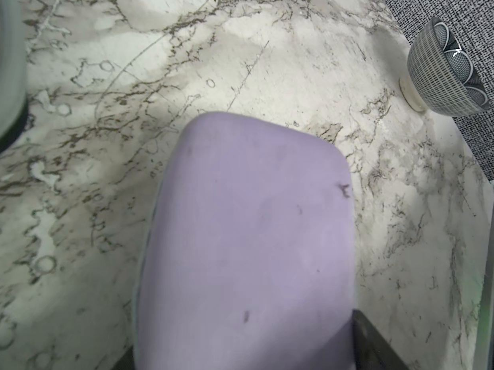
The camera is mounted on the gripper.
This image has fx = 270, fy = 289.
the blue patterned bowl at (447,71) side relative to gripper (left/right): right
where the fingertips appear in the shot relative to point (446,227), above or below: below
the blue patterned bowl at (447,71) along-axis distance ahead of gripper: 23.2 centimetres
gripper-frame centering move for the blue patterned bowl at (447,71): right 20.3 centimetres, then up 5.0 centimetres
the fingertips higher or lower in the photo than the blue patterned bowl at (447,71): lower
